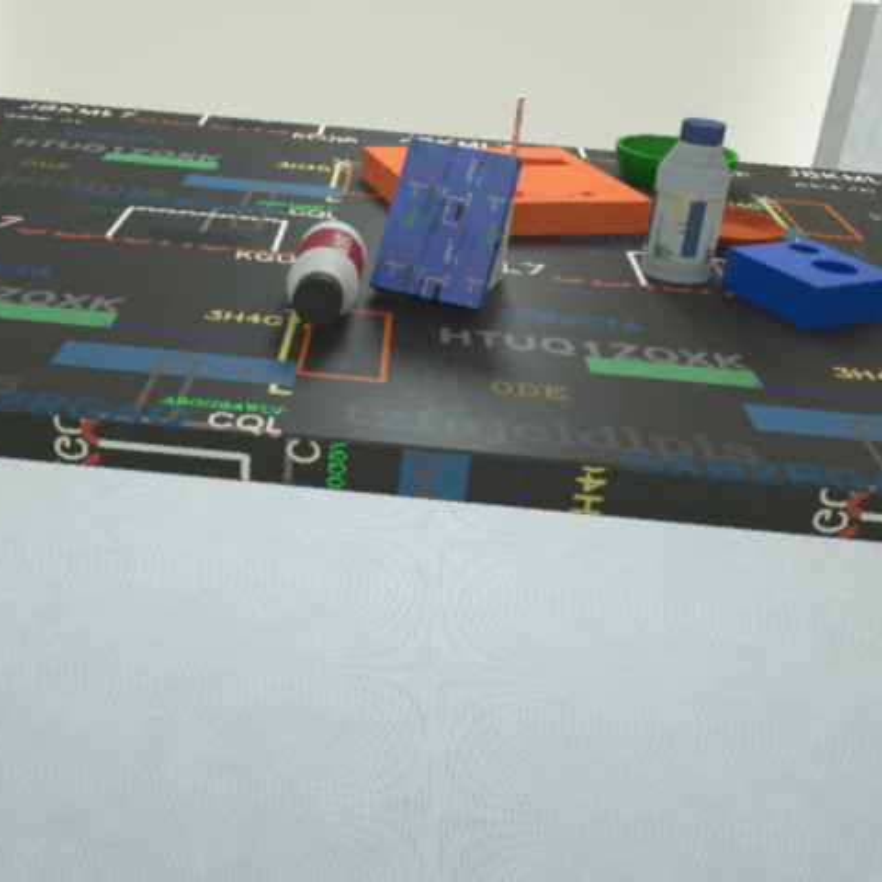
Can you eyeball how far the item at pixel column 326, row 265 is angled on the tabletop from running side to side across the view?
89°
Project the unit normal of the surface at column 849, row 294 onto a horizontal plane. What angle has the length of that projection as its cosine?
1°
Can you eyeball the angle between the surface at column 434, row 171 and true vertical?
31°
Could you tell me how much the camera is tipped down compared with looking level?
26°
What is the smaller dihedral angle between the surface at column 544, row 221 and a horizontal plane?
90°
